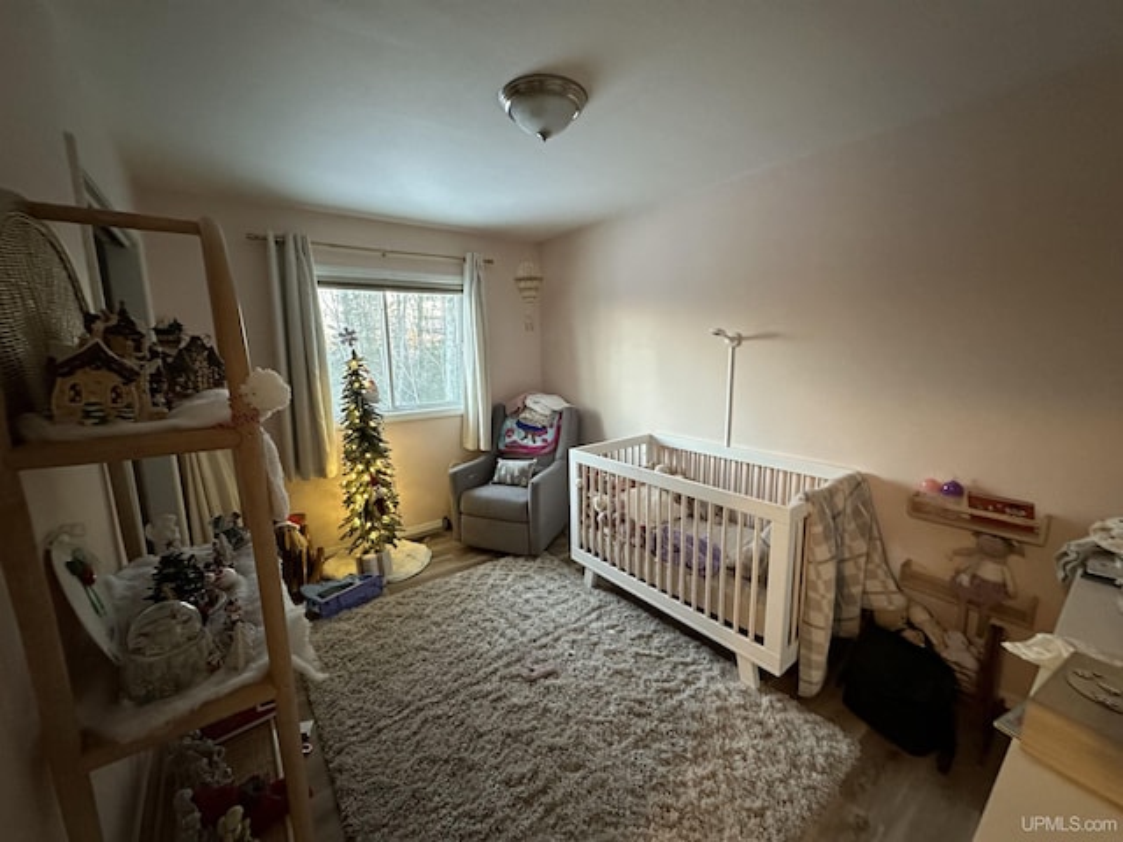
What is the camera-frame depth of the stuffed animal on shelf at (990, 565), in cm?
175.6
